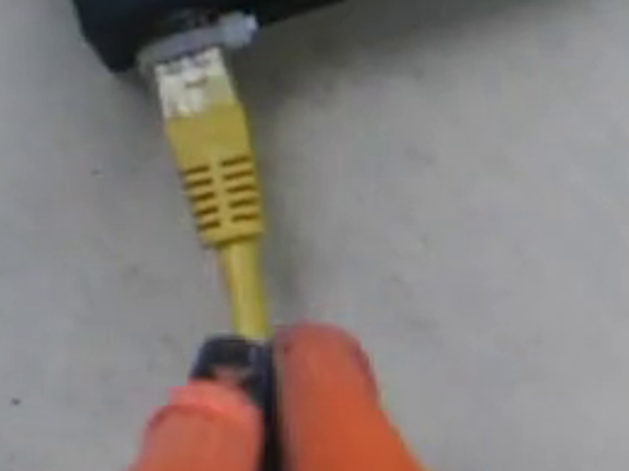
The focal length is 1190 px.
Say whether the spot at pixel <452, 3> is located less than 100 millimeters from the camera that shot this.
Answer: no
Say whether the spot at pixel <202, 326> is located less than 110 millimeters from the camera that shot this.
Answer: no
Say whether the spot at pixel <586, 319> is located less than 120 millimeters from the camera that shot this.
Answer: no
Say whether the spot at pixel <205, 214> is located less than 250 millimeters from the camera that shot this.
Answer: yes
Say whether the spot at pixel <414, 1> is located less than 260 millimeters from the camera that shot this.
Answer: yes
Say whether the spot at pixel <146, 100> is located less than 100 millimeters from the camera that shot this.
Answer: no
